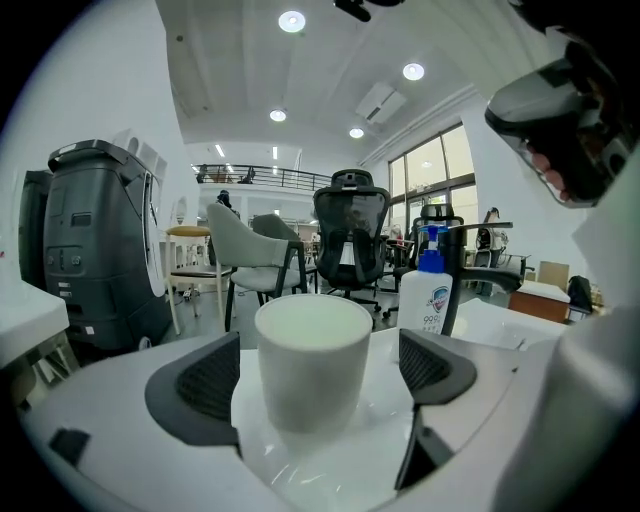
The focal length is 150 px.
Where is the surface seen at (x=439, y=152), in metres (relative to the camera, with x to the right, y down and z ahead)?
(3.631, -3.220, 3.378)

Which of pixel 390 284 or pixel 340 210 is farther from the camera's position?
pixel 390 284

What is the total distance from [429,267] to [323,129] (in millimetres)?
6750

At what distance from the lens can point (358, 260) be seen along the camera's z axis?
101.9 centimetres

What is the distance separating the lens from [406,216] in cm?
477.9

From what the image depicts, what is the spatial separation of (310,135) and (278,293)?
6.421m

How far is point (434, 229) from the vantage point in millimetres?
153

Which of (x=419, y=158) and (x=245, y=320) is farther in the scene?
(x=419, y=158)

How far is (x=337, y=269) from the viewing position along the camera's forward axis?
1.048m

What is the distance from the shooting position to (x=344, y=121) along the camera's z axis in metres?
4.329

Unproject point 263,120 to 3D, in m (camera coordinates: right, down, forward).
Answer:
(-2.108, -5.020, 4.223)

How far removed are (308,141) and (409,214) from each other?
4666mm

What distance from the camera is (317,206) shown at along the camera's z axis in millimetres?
1041

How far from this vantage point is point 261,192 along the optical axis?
5.233 metres

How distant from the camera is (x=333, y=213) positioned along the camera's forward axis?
1.034m

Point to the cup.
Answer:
(312, 361)

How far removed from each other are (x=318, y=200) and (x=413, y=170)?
17.686 ft

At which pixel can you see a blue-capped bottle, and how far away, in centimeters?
[429, 294], 14.2 centimeters

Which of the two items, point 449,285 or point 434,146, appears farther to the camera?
point 434,146
